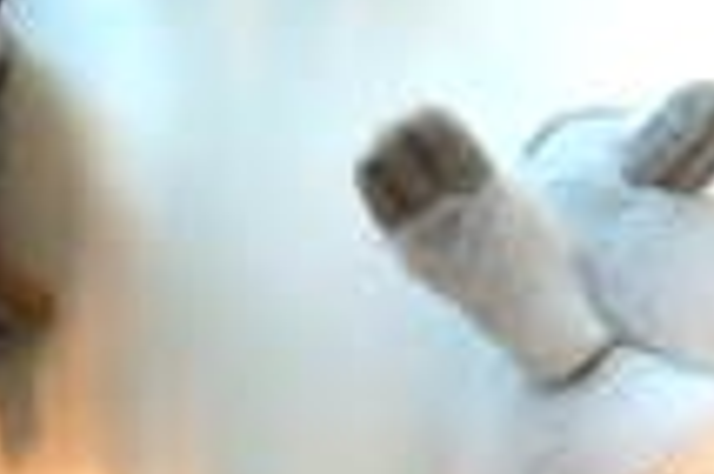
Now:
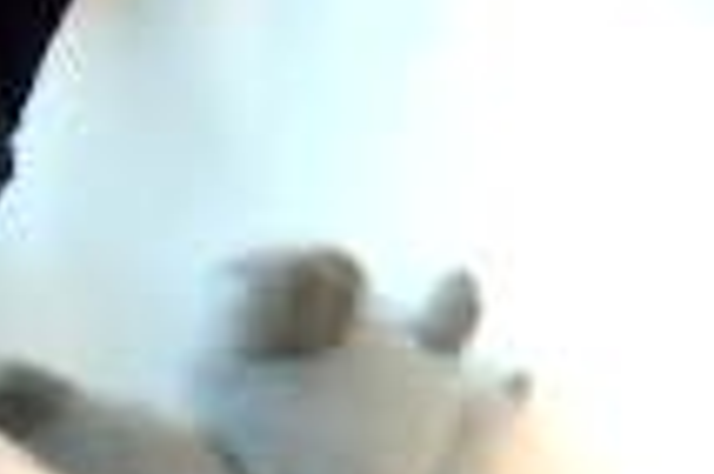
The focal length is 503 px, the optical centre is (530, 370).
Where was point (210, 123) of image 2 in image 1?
[496, 8]
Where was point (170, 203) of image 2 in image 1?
[460, 69]
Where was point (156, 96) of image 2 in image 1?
out of view
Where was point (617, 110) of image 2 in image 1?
out of view
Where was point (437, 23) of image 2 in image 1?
out of view
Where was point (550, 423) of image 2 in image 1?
out of view
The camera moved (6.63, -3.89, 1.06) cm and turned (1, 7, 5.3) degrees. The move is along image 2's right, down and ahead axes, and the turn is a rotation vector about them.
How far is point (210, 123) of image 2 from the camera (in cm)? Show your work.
In image 1: (496, 8)
Lens distortion: too large to triangulate
Depth by eye ~ 14.1 cm
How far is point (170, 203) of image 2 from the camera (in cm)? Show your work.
In image 1: (460, 69)
Lens distortion: too large to triangulate
Depth by eye ~ 13.5 cm
